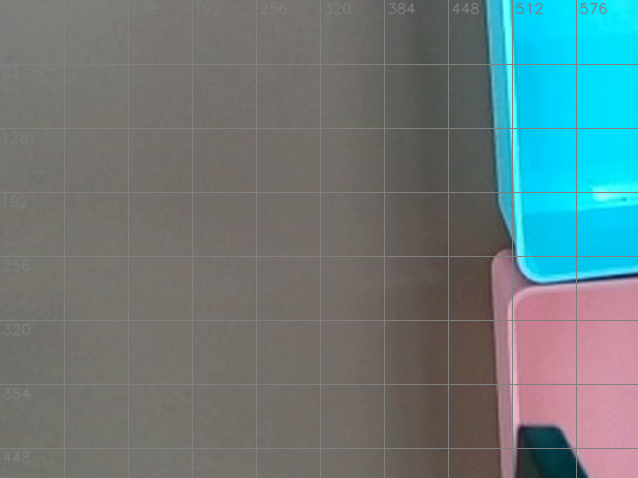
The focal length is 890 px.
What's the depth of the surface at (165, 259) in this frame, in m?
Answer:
0.599 m from the camera.
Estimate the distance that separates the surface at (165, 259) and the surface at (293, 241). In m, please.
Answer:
I get 0.087 m.
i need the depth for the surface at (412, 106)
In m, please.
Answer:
Estimated at 0.569 m.
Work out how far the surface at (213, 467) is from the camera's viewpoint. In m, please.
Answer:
Depth: 0.640 m.
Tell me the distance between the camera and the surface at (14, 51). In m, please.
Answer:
That's 0.561 m.
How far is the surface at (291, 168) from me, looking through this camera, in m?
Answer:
It's about 0.581 m away.
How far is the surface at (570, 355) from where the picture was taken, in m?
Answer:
It's roughly 0.612 m from the lens.
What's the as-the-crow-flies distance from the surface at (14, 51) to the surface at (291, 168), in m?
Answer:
roughly 0.194 m
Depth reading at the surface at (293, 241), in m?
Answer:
Roughly 0.595 m.
